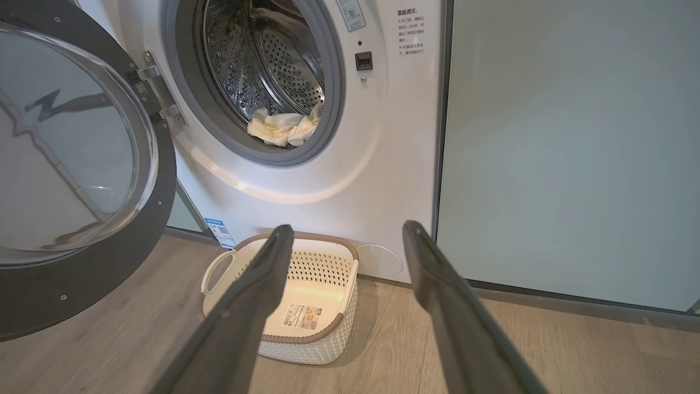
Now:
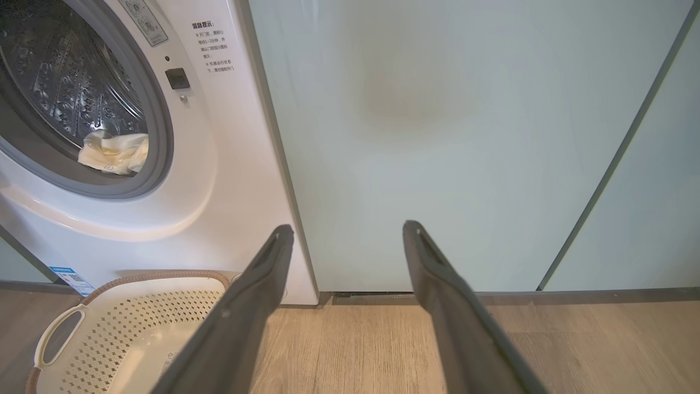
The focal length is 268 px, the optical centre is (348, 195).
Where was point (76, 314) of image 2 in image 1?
[229, 257]
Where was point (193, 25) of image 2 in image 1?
[398, 12]
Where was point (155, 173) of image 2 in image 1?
[317, 145]
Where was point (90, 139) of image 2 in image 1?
[256, 115]
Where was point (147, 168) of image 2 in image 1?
[312, 141]
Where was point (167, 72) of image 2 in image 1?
[356, 55]
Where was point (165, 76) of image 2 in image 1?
[353, 58]
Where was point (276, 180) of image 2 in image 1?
[429, 159]
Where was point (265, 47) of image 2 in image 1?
[460, 32]
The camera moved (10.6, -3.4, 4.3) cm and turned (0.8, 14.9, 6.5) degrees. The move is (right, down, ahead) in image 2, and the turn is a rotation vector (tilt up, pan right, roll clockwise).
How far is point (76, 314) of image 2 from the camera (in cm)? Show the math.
In image 1: (229, 257)
Lens distortion: too large to triangulate
Estimated depth ≈ 45.0 cm
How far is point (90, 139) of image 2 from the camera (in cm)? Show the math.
In image 1: (256, 115)
Lens distortion: too large to triangulate
Estimated depth ≈ 46.4 cm
